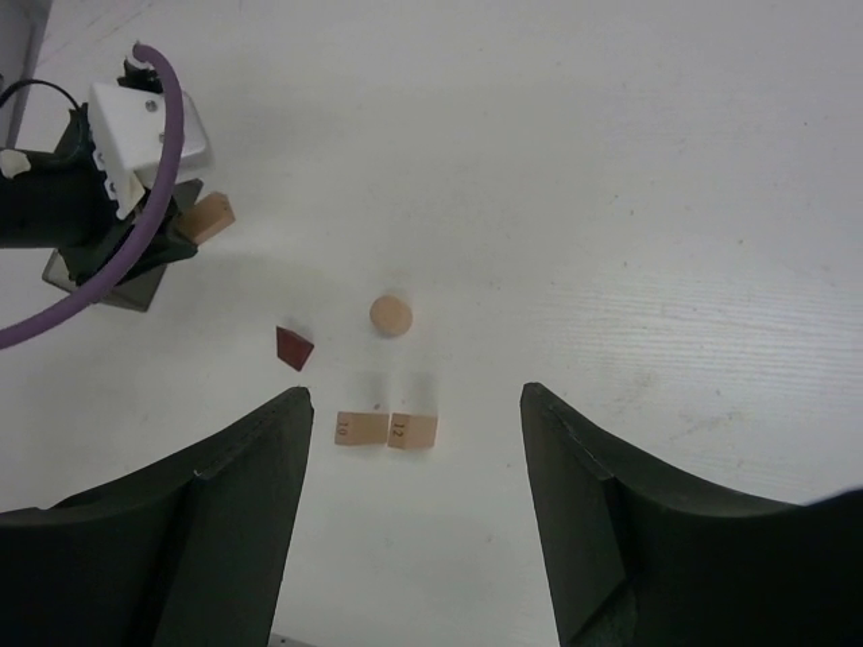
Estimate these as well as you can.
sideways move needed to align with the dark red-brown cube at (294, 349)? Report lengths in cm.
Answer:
Around 11.9 cm to the left.
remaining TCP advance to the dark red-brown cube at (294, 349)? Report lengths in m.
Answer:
Approx. 0.212 m.
